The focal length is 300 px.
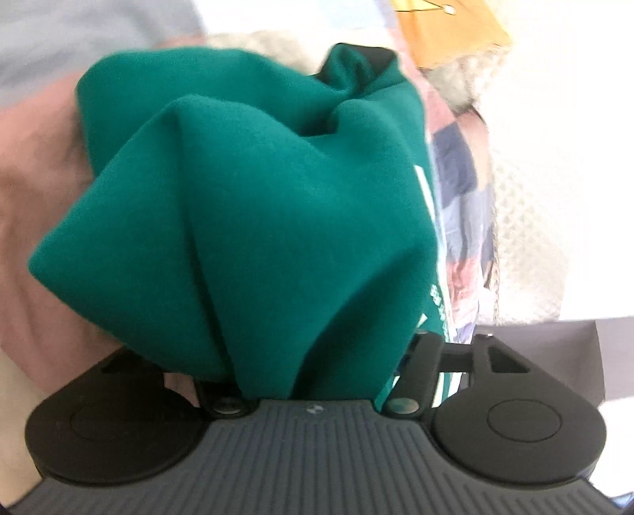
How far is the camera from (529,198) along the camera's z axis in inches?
32.36

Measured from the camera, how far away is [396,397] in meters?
0.063

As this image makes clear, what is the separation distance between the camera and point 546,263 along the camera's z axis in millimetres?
926

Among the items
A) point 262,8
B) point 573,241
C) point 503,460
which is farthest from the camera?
point 573,241

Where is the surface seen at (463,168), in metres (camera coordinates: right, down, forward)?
(0.319, -0.179, 0.579)

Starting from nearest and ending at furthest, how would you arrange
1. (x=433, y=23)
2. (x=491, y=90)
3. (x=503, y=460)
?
(x=503, y=460), (x=433, y=23), (x=491, y=90)

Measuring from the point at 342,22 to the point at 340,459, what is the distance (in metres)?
0.404

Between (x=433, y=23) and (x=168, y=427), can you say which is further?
(x=433, y=23)

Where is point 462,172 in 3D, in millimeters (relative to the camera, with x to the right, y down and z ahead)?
(318, -171, 582)

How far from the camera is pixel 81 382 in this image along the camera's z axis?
56 millimetres

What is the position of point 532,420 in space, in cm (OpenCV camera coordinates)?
(4.7, 3.7, 4.4)

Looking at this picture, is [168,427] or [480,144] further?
[480,144]

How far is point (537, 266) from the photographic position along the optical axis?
3.109ft

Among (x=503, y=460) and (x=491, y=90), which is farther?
(x=491, y=90)

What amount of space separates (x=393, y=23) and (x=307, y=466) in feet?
2.007

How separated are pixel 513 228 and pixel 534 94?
0.484 meters

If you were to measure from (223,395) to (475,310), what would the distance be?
869 millimetres

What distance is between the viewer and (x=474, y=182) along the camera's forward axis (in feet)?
1.954

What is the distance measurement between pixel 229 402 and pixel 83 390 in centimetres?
4.1

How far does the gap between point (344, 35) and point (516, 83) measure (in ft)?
2.290

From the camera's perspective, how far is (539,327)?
3.732ft

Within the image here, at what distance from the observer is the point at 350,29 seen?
0.306 meters

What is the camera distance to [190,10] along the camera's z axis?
0.126 metres
